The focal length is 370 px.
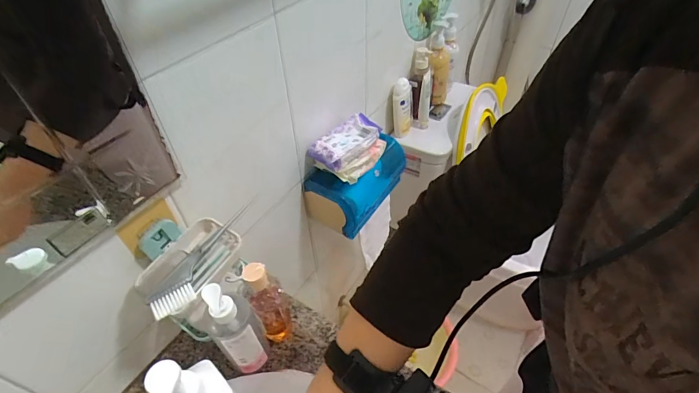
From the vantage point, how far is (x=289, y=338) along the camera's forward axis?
0.62 meters

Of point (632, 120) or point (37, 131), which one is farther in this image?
point (37, 131)

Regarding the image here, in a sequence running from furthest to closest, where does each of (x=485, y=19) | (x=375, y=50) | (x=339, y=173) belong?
(x=485, y=19) > (x=375, y=50) > (x=339, y=173)

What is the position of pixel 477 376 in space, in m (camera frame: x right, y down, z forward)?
(0.444, 0.627, 1.305)

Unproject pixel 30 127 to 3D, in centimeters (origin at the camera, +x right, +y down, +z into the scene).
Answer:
(-50.6, -11.0, 59.4)

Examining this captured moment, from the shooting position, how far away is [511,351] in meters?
1.34

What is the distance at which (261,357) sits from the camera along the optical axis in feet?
1.87

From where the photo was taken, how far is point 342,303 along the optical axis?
1.30m

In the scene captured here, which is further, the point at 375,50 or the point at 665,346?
the point at 375,50

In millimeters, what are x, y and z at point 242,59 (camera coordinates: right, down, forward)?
(-162, -207, 565)

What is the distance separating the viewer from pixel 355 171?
2.422ft

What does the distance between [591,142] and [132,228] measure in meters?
0.49

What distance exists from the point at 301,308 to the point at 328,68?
21.32 inches

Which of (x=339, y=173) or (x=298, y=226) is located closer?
(x=339, y=173)

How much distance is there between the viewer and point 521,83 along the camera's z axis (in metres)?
1.83

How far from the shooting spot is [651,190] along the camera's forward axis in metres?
0.20

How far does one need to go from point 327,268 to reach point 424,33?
74.9cm

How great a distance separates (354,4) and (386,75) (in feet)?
1.10

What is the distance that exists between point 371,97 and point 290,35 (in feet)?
1.46

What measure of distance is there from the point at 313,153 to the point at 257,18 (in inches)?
10.62

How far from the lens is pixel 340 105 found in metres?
1.04

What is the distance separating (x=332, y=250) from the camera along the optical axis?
115.8 cm

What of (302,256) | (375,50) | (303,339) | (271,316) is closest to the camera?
(271,316)
